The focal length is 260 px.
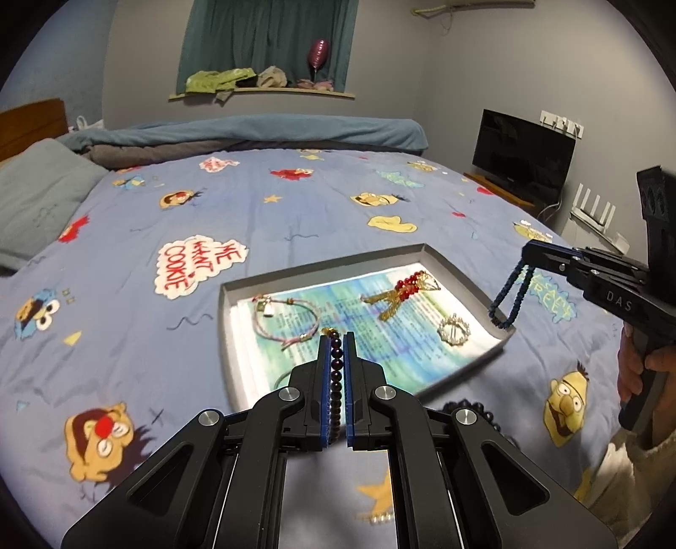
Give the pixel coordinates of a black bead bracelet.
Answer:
(489, 416)

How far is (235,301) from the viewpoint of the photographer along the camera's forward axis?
0.295m

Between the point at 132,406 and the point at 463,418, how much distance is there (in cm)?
27.1

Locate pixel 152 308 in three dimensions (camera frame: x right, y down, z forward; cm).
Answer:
(-23.4, 3.7, 26.7)

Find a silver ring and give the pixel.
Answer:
(454, 332)

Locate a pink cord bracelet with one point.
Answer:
(287, 317)

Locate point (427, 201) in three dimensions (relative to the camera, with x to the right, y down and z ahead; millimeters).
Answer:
(242, -209, 652)

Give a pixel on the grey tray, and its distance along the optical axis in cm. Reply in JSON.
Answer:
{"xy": [325, 269], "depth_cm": 33.1}

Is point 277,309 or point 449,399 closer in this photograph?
point 449,399

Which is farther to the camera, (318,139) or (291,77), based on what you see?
(291,77)

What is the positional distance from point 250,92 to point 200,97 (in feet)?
1.375

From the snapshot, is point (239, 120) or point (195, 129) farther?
point (239, 120)

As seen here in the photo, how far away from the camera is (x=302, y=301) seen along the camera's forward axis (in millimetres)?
309

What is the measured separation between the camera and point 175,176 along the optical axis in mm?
656

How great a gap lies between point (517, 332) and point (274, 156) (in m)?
0.944

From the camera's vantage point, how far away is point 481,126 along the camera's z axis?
1.408 metres

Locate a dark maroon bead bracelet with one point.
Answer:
(336, 382)

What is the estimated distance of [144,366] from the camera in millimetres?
206

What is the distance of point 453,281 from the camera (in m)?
0.337

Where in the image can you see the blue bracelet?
[507,296]

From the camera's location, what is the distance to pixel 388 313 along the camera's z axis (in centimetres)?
30.7

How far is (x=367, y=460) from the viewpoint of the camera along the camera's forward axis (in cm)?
16.9

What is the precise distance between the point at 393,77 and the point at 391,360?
2.654 meters
